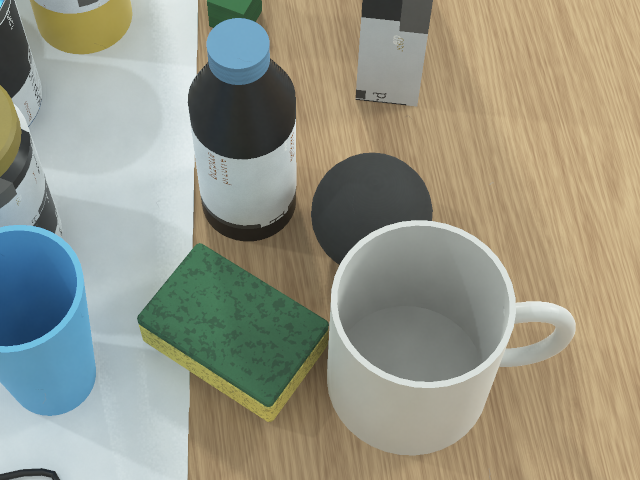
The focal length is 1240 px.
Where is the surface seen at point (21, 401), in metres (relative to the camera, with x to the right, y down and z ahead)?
(-0.154, 0.083, 0.642)

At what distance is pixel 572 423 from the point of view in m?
0.663

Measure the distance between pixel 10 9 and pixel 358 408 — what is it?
0.282m

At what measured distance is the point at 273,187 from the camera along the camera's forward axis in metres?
0.668

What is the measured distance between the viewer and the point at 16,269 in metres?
0.614

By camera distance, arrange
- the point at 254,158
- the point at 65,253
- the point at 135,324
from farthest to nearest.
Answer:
the point at 135,324 → the point at 254,158 → the point at 65,253

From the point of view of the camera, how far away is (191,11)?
786mm

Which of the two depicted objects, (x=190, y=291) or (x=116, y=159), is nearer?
(x=190, y=291)

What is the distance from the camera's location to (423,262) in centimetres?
64.3

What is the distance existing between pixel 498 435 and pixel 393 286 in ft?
0.316

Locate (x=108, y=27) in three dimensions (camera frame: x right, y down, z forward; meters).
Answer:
(-0.129, -0.129, 0.757)

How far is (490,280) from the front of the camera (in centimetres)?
61.5

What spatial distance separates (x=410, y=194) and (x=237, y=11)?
0.595 ft

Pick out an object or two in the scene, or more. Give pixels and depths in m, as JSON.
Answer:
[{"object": "sponge", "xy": [234, 331], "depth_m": 0.651}, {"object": "ball", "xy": [365, 200], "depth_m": 0.651}]

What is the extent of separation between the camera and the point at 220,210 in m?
0.688

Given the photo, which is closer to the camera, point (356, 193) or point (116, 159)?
point (356, 193)

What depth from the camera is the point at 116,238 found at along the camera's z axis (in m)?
0.709

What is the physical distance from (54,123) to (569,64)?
0.318m
